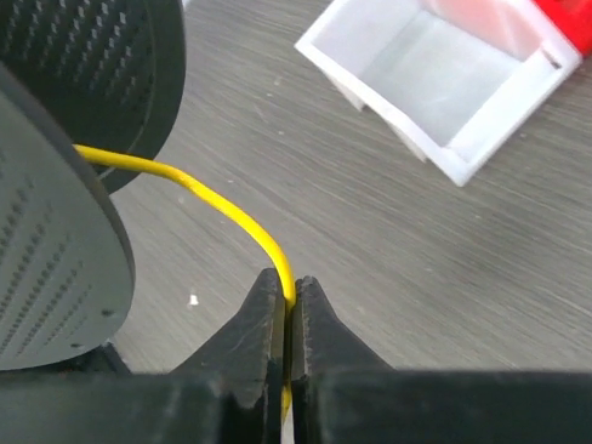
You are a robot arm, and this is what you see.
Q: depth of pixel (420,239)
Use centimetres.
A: 40.9 cm
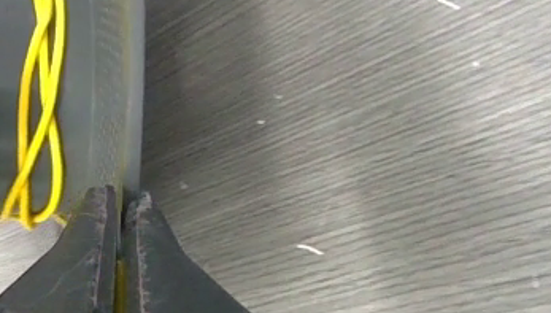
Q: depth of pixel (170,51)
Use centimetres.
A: 29.1 cm
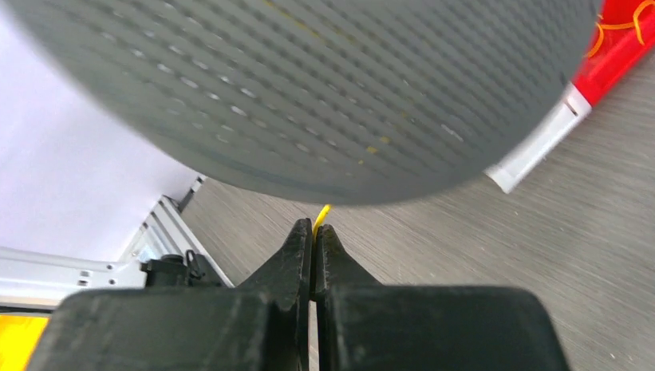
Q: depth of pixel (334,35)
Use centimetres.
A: 9.1 cm
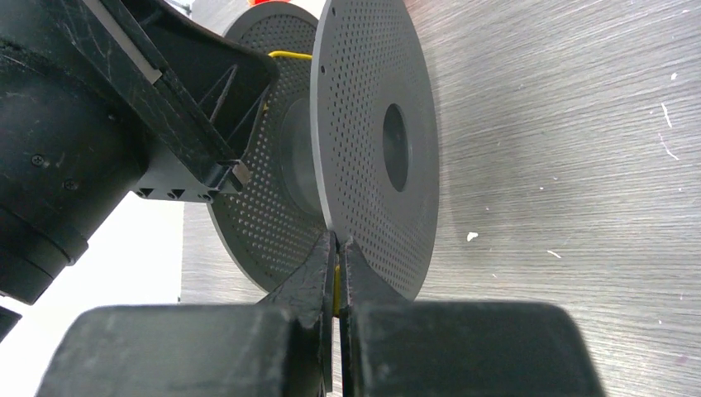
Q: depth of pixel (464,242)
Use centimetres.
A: 31.5 cm
